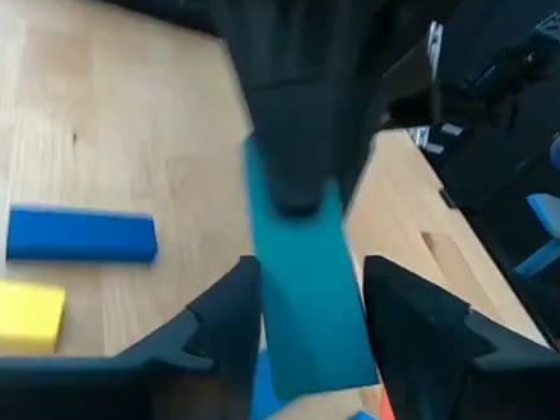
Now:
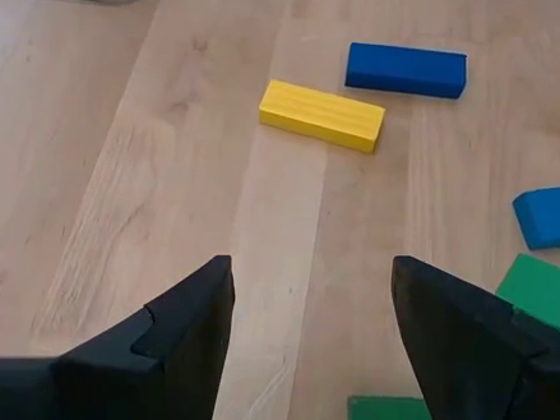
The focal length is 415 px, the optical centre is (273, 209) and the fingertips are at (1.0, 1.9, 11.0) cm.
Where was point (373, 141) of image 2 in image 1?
[53, 336]
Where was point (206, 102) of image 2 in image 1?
out of view
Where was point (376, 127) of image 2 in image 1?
[56, 318]
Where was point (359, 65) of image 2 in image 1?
[23, 237]
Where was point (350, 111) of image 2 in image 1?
[13, 302]
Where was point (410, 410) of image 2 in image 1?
out of view
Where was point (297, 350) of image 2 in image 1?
out of view
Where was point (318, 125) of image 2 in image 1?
out of view
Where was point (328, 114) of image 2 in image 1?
out of view
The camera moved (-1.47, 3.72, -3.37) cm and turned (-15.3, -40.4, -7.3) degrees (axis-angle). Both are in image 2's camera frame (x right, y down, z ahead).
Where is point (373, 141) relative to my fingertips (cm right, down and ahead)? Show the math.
Match in image 1: (53, 336)
Lens distortion: small
Without the rotation = (53, 336) rotated by (15.3, 40.4, 7.3) degrees = (362, 204)
Disparity in y = 204 - 141 = 63 px
Pixels from centre = 204 - 209 = -5 px
Depth = (focal length * move down - pixels from centre * move ahead) / disparity = (415 * 3.72 - (-5) * (-3.37)) / 63 = (1543.8 - 16.85) / 63 = 1526.95 / 63 = 24.2 cm
Right of the camera = (x - centre x) * depth / focal length = (373 - 273) * 24.2 / 415 = 5.8 cm
Down from the camera = (y - centre y) * depth / focal length = (141 - 209) * 24.2 / 415 = -4.0 cm
Offset = (right, down, depth) - fingertips = (5.8, -4.0, 24.2) - (1.0, 1.9, 11.0) = (4.8, -5.9, 13.2) cm
Between the fingers? no
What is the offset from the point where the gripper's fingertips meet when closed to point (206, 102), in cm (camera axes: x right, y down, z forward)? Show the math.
Match in image 1: out of view, so can't triangulate
Estimated depth: about 26.7 cm
Right of the camera = (x - centre x) * depth / focal length = (206 - 273) * 26.7 / 415 = -4.3 cm
Down from the camera = (y - centre y) * depth / focal length = (102 - 209) * 26.7 / 415 = -6.9 cm
Offset = (right, down, depth) - fingertips = (-4.3, -6.9, 26.7) - (1.0, 1.9, 11.0) = (-5.3, -8.8, 15.7) cm
Between the fingers? no
